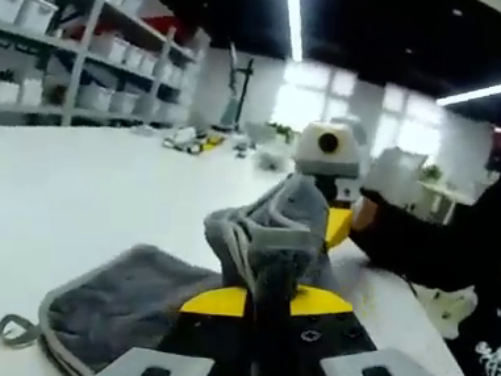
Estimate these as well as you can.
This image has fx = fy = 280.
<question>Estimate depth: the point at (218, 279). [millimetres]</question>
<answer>275</answer>
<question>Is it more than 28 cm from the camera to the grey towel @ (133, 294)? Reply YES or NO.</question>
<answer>NO</answer>
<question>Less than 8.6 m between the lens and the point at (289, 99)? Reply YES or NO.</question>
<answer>YES</answer>
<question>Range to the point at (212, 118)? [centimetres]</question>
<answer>568.7</answer>
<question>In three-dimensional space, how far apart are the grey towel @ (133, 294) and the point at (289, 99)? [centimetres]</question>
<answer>591.0</answer>
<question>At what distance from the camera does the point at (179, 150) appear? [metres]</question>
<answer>1.142</answer>
